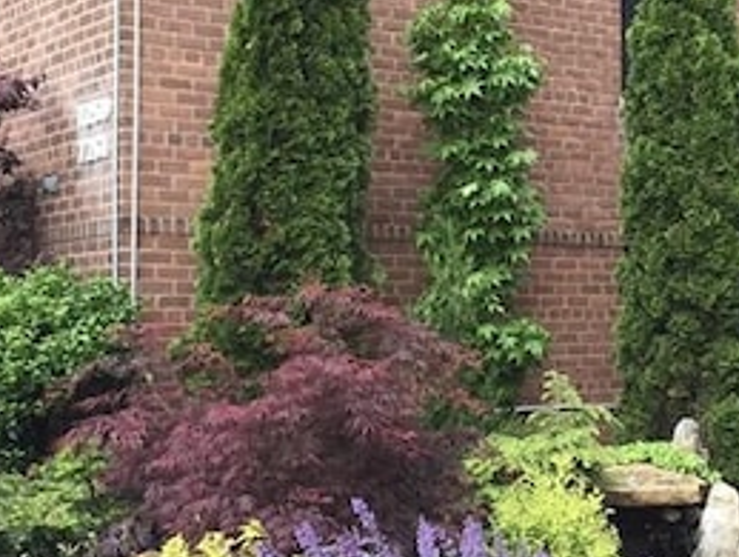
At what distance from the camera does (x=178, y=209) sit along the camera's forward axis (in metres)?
8.29

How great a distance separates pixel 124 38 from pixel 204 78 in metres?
0.48

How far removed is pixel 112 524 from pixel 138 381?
1.01m

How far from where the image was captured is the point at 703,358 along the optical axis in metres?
8.36

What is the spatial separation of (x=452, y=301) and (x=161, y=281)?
66.6 inches

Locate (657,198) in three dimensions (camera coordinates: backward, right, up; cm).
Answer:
(-858, 170, 47)

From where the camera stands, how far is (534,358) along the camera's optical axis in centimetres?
904

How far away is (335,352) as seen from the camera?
6418 millimetres

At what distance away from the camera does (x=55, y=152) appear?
880 centimetres

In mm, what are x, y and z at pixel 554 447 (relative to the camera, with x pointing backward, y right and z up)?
(-7264, 915, -832)

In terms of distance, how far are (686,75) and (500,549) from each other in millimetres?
3859

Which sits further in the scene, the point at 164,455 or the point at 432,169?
the point at 432,169

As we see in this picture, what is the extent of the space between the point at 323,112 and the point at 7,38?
2884 millimetres

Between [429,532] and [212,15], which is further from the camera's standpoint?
[212,15]

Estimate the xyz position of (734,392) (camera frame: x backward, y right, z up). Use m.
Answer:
(-8.33, 2.09, -0.66)

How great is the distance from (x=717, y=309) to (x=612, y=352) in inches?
53.1

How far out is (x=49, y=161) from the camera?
29.1ft

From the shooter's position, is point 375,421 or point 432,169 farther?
point 432,169

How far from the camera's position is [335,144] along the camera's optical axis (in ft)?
25.2

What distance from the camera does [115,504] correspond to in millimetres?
6805

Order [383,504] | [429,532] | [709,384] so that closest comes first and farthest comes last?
[429,532], [383,504], [709,384]

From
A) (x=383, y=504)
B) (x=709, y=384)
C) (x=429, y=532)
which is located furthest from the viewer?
(x=709, y=384)

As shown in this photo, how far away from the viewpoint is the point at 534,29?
956 cm
